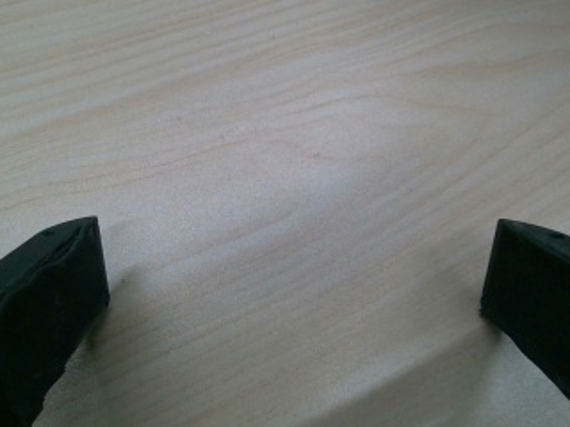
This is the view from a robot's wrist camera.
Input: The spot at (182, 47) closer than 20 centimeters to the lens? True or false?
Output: True.
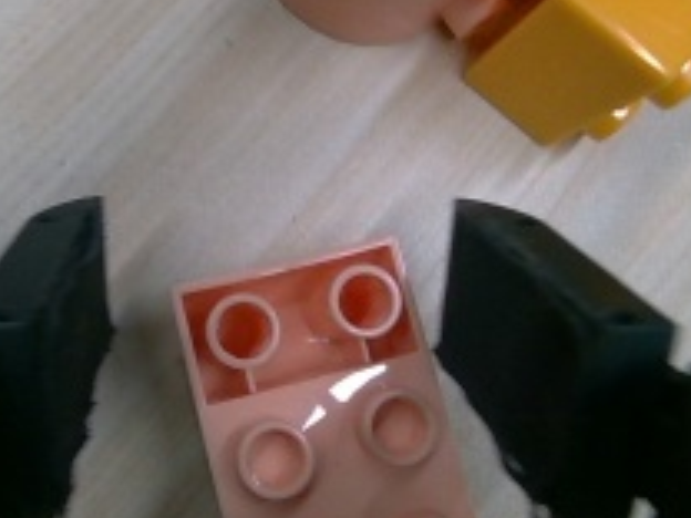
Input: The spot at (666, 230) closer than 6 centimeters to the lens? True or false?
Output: False.
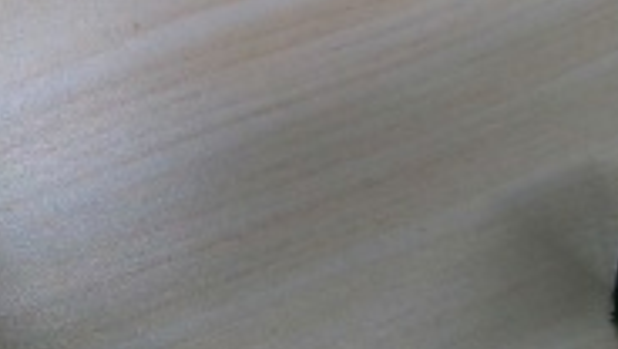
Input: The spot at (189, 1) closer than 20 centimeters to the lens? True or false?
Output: True.
